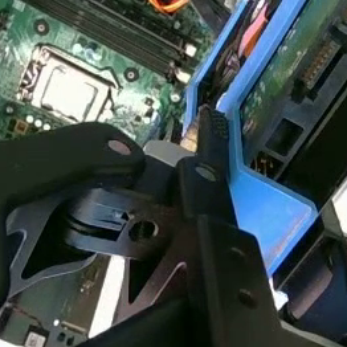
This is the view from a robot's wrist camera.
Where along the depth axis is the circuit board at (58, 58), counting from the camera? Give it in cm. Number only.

41.7

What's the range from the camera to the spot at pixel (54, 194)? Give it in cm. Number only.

9.5

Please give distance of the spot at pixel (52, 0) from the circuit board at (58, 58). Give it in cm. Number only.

4.3

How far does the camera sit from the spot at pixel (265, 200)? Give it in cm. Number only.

13.4

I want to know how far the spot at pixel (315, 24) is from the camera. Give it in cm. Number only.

13.3

